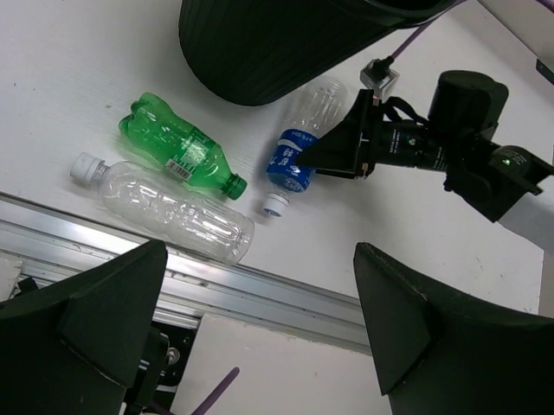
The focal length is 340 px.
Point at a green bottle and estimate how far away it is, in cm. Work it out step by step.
Location: (177, 151)
Endpoints: (131, 109), (239, 195)
Apparent size = sqrt((239 - 131)^2 + (195 - 109)^2) = 138 px
Actual size ≈ 15.6 cm
Depth = focal length * actual size / apparent size = 340 * 15.6 / 138 = 38.4 cm
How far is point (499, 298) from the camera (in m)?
0.698
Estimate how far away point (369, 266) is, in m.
0.126
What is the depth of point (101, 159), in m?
0.397
